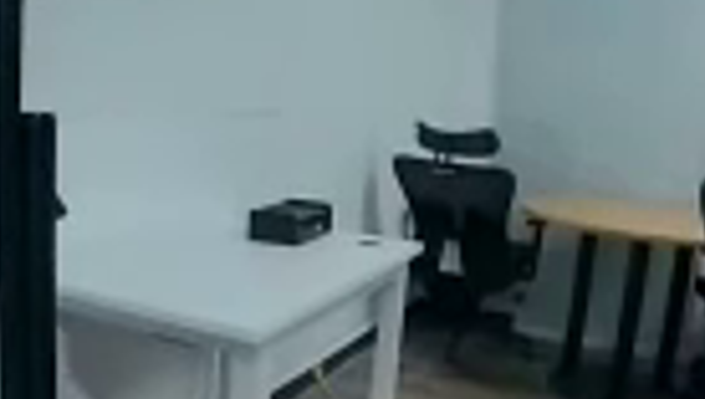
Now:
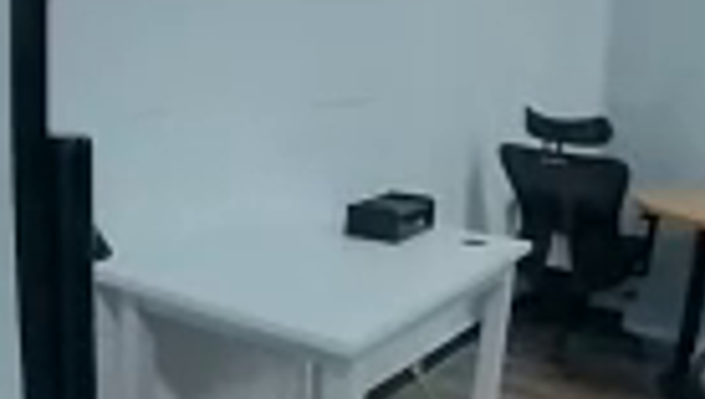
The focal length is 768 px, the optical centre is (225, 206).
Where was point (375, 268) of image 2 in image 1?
[279, 268]
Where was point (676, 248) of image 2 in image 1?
[561, 252]
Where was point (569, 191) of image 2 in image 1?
[459, 200]
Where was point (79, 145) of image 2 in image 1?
[45, 120]
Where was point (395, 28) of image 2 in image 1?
[293, 44]
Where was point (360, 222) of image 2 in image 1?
[262, 227]
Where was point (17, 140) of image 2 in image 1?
out of view
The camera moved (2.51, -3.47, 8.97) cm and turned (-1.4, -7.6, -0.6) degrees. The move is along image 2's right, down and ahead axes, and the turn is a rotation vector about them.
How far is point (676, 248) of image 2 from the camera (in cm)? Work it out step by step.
Match in image 1: (561, 252)
Lens distortion: too large to triangulate
Depth ≈ 319.1 cm
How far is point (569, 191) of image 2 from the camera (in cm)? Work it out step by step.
Match in image 1: (459, 200)
Lens distortion: too large to triangulate
Depth ≈ 303.5 cm
